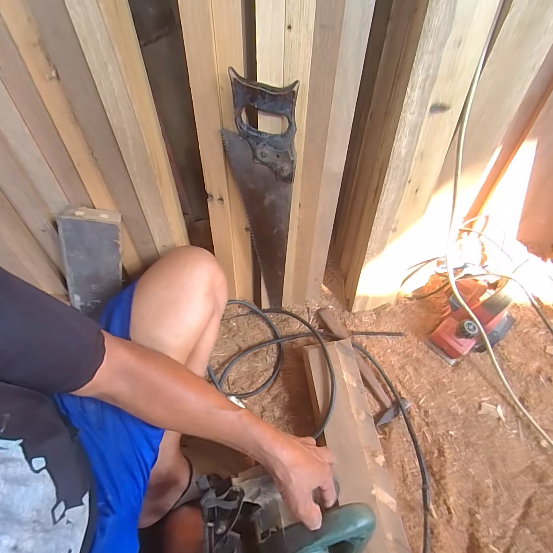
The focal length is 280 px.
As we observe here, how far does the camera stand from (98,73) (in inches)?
12.57

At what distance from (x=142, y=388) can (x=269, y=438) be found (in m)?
0.173

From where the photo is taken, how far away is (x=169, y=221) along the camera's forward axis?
0.479 meters

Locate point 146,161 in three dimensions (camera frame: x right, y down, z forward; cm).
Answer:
(-18.8, -16.6, 40.2)

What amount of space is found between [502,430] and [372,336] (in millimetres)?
321

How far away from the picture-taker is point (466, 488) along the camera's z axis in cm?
55.2

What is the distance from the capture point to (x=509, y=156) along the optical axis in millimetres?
758

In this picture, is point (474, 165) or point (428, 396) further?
point (428, 396)

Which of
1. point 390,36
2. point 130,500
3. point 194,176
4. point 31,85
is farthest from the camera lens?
point 194,176

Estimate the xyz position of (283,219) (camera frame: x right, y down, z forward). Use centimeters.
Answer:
(1.4, -10.8, 52.3)

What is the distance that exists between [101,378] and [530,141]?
1.064 m

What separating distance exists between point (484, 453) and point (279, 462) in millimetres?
503

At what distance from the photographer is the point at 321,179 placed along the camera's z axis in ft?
1.602

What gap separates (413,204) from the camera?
0.564m

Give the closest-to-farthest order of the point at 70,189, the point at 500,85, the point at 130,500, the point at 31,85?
the point at 31,85 < the point at 130,500 < the point at 70,189 < the point at 500,85

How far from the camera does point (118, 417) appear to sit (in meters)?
0.386

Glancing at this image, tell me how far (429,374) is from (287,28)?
0.717 m

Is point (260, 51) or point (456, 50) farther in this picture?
point (456, 50)

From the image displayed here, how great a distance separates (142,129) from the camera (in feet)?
1.233

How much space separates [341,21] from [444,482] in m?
0.802

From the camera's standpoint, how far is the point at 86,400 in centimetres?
37.8

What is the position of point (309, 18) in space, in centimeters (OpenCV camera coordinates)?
(4.3, -33.6, 36.3)

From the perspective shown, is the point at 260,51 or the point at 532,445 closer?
the point at 260,51
